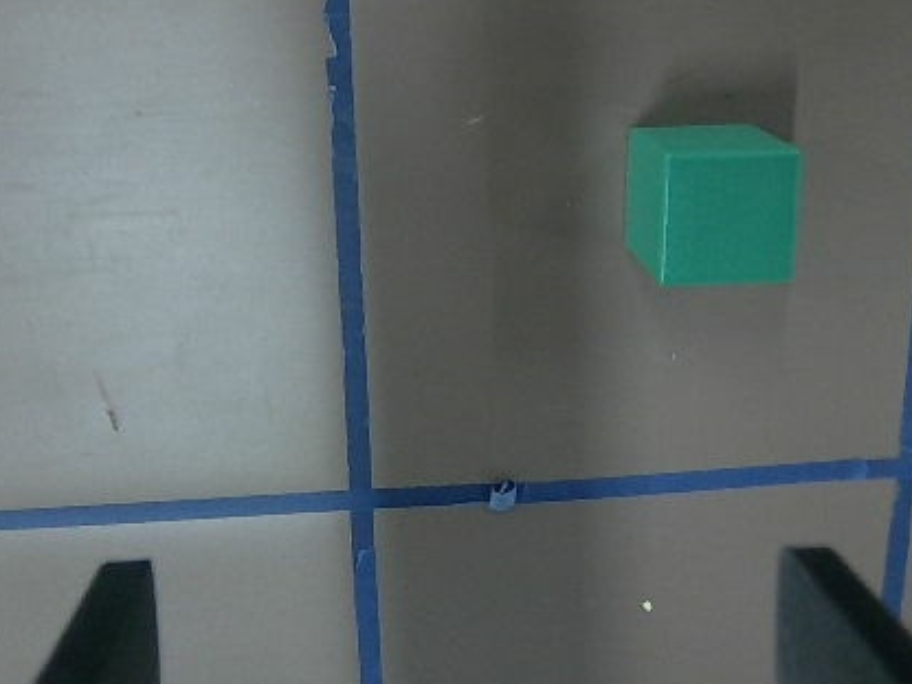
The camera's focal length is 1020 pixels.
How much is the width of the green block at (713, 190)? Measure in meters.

Maybe 0.063 m.

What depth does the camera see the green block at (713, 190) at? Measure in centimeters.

I'd say 36.8 cm.

